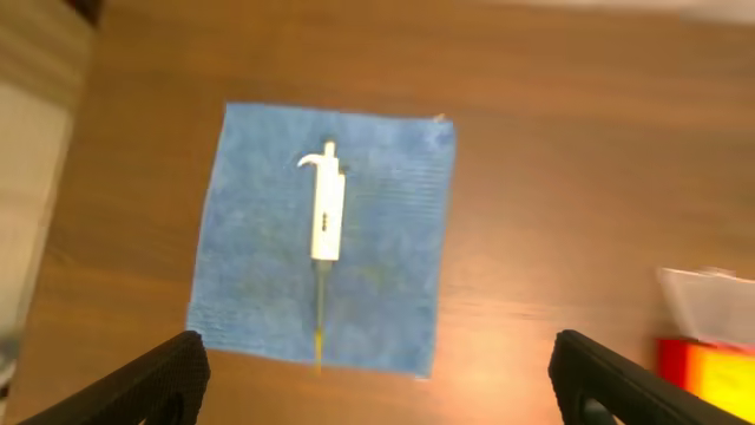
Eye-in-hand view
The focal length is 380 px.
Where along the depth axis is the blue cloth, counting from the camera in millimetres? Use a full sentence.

The blue cloth lies at roughly 450 mm from the camera.

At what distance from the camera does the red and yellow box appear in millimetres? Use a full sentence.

The picture puts the red and yellow box at a depth of 372 mm.

